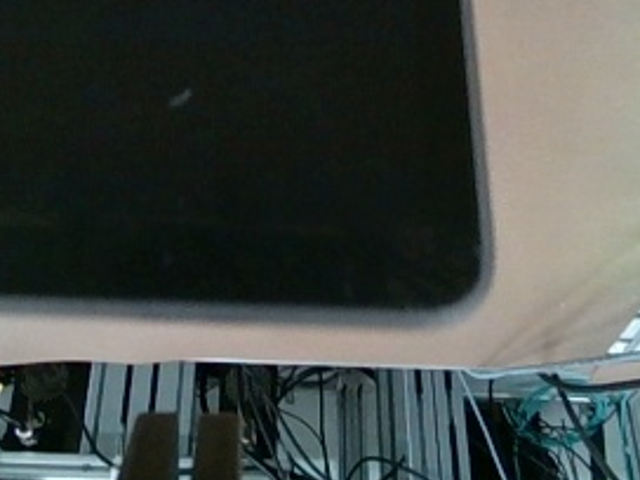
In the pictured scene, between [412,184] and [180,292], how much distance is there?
0.034 m

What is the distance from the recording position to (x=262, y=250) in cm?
12.0

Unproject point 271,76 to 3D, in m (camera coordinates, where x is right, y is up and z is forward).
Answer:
(-0.007, 0.024, 0.130)

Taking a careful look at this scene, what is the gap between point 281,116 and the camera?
12.7 centimetres

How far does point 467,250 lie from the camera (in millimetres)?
122

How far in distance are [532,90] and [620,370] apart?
13.49 inches

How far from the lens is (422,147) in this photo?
5.00 inches

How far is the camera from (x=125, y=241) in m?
0.119

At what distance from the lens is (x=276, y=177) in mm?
124

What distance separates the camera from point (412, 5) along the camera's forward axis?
0.447 ft

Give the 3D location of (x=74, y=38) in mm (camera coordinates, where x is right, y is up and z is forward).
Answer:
(-37, 30, 131)

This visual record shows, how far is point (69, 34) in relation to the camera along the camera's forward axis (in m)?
0.131

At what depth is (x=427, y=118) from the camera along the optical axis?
0.422ft

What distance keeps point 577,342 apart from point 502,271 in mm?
124

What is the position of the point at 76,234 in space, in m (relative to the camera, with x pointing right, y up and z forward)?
(-0.032, 0.001, 0.119)
